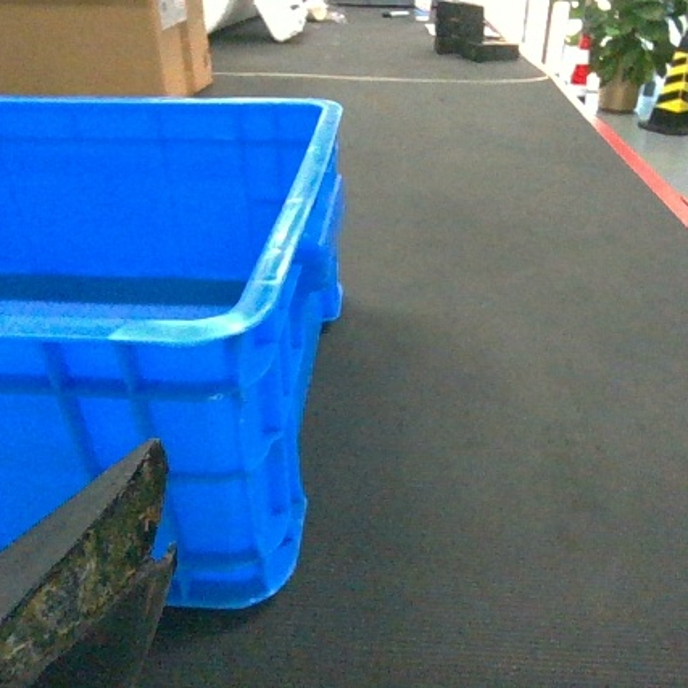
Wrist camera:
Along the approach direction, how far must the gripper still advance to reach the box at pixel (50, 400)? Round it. 12 centimetres
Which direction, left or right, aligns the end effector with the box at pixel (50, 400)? left
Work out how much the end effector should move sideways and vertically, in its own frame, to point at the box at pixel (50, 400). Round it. 13 centimetres left and 8 centimetres down
